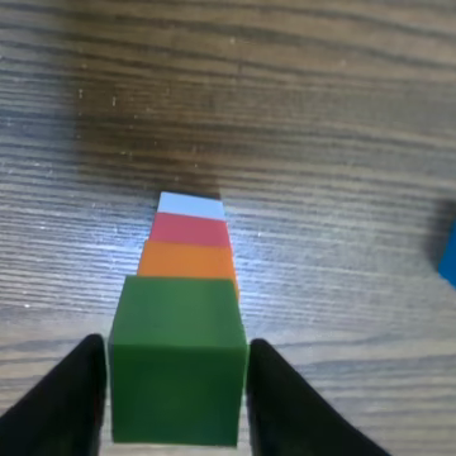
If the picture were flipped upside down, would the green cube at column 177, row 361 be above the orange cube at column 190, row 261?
Yes.
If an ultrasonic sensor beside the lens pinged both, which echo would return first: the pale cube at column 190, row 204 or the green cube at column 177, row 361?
The green cube.
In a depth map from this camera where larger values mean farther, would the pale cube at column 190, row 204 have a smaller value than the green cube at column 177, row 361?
No.
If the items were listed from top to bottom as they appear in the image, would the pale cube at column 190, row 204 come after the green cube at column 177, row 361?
No.
